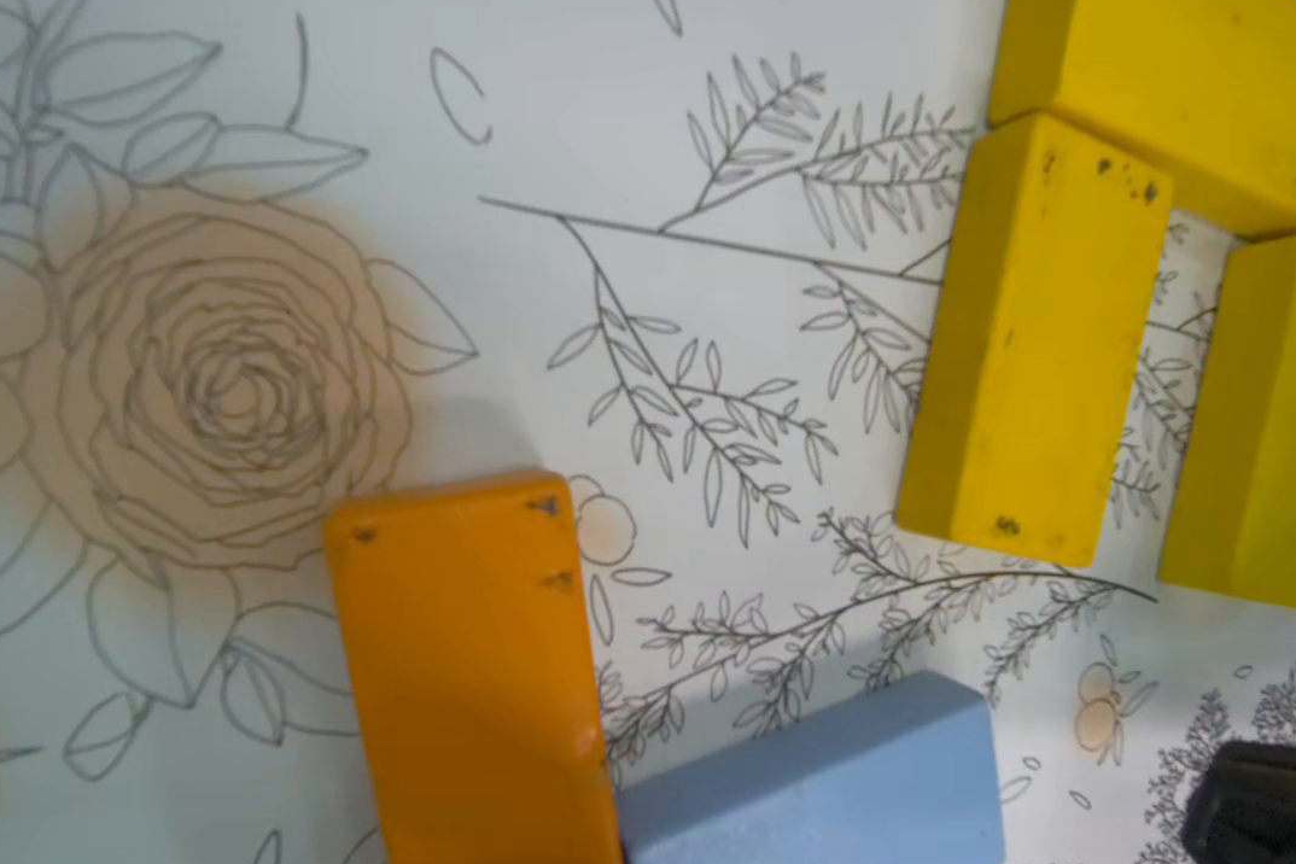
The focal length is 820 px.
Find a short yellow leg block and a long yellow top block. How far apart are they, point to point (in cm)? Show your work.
Short yellow leg block: pixel (1057, 244), depth ≈ 11.9 cm
Long yellow top block: pixel (1154, 42), depth ≈ 12.1 cm
Gap across the image ≈ 3.3 cm
Depth gap = 12.1 - 11.9 = 0.2 cm
Straight-line distance = √(gap across the image² + depth gap²) = √(3.3² + 0.2²) = 3.3 cm
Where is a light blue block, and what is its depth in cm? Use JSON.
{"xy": [816, 832], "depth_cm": 11.8}
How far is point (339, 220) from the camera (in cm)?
9.7
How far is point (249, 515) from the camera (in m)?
0.098
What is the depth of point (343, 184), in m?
0.097
